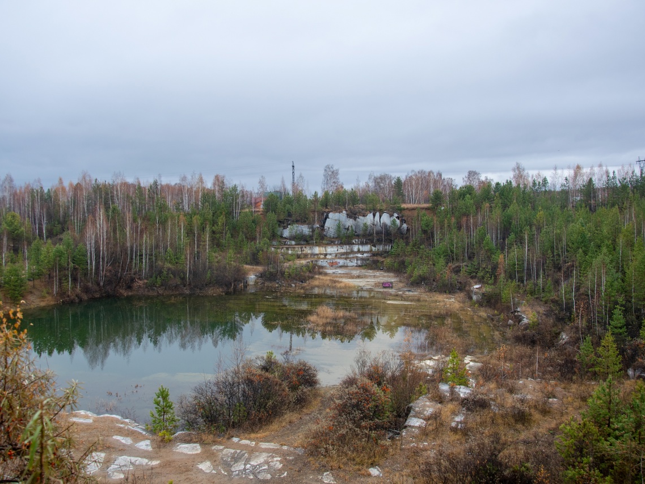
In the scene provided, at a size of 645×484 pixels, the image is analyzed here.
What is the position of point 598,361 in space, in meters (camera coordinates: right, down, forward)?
(13.30, 5.77, 19.61)

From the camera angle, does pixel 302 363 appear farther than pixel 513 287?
No

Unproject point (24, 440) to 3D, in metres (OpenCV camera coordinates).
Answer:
(-2.94, 1.95, 3.93)

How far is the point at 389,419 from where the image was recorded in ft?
49.8

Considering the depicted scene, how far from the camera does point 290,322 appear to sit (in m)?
36.1

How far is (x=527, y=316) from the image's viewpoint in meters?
33.1

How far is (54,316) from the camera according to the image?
39075mm

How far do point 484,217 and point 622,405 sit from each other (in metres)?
65.0

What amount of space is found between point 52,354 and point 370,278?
42.3 meters

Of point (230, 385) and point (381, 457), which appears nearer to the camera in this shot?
point (381, 457)

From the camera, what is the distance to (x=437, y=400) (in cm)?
1688

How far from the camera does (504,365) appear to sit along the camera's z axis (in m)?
22.3

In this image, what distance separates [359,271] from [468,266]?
19.1m

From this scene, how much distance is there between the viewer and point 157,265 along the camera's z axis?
53.3 metres

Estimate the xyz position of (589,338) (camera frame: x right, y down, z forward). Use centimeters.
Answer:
(1420, 515, 2168)

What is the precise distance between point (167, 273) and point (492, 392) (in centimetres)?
4474

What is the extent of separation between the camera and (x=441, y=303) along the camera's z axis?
43318 mm

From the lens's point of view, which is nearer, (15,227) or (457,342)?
(457,342)

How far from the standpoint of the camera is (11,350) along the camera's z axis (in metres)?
5.15

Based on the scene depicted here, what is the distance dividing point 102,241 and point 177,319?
18.9 meters

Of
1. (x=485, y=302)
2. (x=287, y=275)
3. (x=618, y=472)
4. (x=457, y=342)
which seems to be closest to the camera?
(x=618, y=472)

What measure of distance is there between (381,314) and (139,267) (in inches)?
1329

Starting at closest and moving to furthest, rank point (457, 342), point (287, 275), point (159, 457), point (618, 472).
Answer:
1. point (618, 472)
2. point (159, 457)
3. point (457, 342)
4. point (287, 275)
